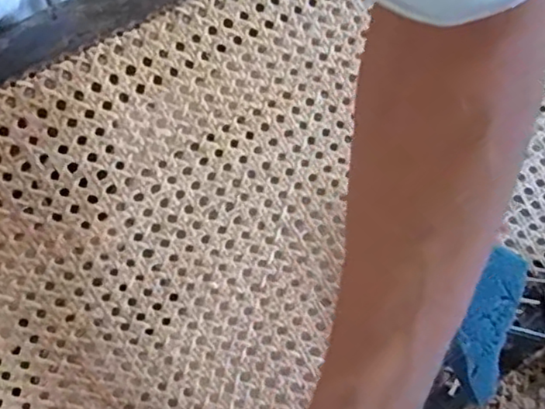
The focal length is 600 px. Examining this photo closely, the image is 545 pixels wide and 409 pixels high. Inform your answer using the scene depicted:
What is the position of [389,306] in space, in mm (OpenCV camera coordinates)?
(52, 45, 265)

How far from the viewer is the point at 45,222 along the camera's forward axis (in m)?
0.382

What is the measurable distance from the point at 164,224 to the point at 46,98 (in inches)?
4.33

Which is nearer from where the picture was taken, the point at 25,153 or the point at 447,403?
the point at 25,153

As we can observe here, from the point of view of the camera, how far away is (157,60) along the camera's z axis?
404 mm

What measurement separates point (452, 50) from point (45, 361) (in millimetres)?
306

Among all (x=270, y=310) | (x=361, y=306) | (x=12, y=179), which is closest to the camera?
(x=361, y=306)

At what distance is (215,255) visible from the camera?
411mm

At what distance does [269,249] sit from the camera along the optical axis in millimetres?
421

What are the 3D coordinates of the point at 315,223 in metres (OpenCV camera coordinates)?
(0.030, 0.013, 0.431)

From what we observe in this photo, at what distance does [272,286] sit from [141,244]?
0.311ft

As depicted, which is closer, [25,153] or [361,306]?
[361,306]

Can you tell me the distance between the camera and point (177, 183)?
40.6cm

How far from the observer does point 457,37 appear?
22.8 cm

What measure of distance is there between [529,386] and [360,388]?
0.741ft

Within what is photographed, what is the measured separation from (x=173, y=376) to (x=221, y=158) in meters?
0.150

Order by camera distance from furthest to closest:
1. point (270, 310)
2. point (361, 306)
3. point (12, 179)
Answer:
point (270, 310) > point (12, 179) > point (361, 306)

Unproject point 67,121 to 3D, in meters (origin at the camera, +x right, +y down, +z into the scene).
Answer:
(-0.132, -0.053, 0.386)

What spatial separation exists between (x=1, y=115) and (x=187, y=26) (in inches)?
5.26

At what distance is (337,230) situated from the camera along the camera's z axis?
436 mm

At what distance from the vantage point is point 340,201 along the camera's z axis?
1.430ft

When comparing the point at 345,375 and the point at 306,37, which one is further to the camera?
the point at 306,37

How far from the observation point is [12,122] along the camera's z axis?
0.377m
